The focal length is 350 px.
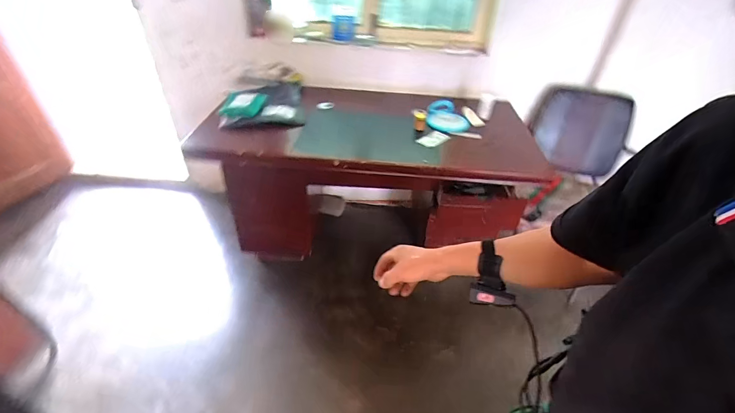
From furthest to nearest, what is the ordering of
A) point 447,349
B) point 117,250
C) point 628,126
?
point 117,250, point 628,126, point 447,349

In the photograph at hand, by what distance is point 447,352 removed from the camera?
1.42m

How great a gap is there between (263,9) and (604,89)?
5.098ft

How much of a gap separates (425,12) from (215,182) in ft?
4.83

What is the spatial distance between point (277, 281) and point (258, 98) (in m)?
0.85

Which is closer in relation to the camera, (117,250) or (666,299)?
(666,299)

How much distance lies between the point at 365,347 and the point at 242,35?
5.171ft

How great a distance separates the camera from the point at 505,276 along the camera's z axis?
1.733ft

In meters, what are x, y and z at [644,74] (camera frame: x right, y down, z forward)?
(1.163, -0.553, 1.454)

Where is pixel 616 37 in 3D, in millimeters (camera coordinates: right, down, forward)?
(975, -660, 1354)

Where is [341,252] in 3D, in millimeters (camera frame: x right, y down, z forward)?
(-131, 232, 1752)

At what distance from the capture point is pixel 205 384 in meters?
1.31

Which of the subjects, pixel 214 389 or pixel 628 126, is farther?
pixel 628 126

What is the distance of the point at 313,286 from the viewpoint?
5.633ft

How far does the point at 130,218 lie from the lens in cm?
206.9

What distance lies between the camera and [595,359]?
1.025 ft

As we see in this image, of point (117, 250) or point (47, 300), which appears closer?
point (47, 300)

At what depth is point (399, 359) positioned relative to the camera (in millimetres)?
1418

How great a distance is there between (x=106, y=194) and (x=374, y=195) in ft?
5.16

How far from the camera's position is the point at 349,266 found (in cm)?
175.7

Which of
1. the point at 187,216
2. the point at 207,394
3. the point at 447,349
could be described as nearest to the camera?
the point at 207,394

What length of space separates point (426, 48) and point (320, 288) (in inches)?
50.00

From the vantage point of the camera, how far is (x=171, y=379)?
130.8cm
